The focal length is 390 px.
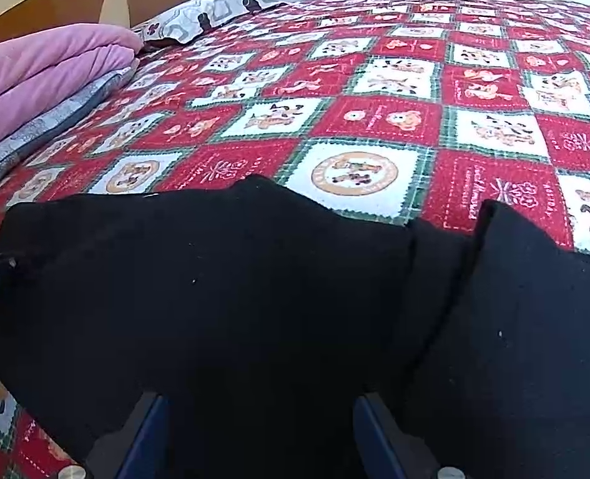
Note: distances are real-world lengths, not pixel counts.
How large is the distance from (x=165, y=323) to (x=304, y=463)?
0.291 ft

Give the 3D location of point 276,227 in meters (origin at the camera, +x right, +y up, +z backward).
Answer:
(-0.008, 0.006, -0.181)

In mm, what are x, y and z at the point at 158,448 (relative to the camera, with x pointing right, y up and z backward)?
(-37, -57, -89)

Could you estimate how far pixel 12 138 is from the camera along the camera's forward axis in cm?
51.5

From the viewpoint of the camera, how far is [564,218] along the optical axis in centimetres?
17.8

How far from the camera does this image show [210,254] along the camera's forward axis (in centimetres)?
18.2

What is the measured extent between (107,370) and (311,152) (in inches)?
7.58

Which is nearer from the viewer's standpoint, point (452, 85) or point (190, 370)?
point (190, 370)

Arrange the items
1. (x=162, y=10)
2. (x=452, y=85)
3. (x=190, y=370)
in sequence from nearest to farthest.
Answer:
(x=190, y=370) < (x=452, y=85) < (x=162, y=10)

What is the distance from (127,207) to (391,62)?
354 mm

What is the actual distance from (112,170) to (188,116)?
0.378 ft

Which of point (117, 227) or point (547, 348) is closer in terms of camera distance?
point (547, 348)

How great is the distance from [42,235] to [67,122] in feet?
1.604

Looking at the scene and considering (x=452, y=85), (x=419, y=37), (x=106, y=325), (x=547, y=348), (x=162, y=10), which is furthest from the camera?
(x=162, y=10)

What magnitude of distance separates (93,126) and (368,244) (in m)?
0.527

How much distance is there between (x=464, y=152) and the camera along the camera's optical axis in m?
0.242

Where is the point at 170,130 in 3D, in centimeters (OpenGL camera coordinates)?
(-13.0, 12.0, -38.6)

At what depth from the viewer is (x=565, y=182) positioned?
0.664 feet

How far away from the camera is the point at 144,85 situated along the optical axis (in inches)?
25.49

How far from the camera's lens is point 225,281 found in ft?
0.558

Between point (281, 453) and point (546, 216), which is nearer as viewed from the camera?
point (281, 453)

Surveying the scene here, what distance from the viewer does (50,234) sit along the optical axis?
23.3 cm

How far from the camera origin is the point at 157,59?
0.880 metres
